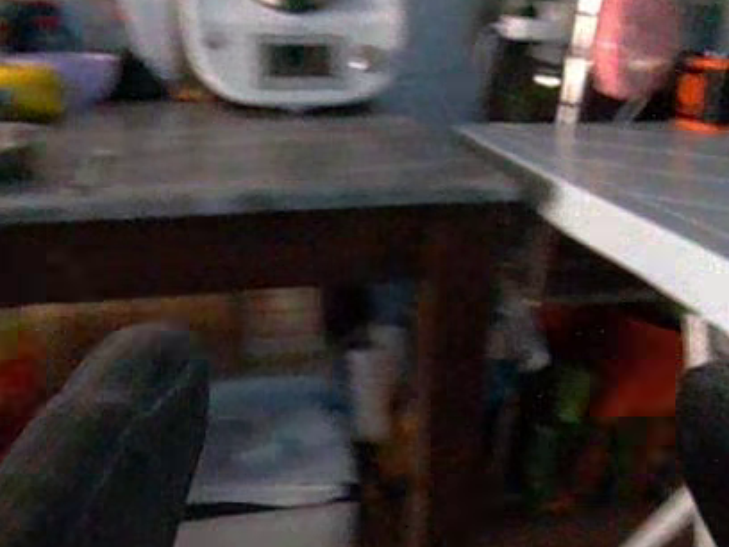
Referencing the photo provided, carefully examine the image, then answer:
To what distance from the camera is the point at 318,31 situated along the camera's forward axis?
936mm

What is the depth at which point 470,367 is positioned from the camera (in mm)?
679

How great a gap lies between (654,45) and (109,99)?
2.361ft

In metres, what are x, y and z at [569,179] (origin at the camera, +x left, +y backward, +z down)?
(-0.176, -0.621, -0.080)

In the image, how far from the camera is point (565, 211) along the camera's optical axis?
0.612 m

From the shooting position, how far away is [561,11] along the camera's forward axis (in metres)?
0.982

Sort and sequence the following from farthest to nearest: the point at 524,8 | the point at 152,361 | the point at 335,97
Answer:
the point at 524,8
the point at 335,97
the point at 152,361

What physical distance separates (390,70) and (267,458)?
0.531 meters

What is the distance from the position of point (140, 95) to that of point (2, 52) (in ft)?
0.607

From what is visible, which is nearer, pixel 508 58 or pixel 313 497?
pixel 313 497

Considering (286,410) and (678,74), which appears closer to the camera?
(678,74)

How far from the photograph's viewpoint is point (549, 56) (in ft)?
3.253

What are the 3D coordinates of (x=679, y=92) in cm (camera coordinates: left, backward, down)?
(-40.3, -92.0, -23.1)

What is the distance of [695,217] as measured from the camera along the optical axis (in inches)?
19.69

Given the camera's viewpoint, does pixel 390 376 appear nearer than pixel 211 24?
No

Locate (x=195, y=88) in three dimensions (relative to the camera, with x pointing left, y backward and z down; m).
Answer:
(0.243, -1.082, -0.267)

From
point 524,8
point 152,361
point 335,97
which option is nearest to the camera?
point 152,361

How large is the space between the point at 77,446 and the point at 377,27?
3.070 ft

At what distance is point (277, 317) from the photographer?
1129 mm

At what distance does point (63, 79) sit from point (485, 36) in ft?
1.924

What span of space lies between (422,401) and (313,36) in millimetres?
496

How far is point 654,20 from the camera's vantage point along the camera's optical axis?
2.852 feet

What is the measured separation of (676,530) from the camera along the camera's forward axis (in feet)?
2.487
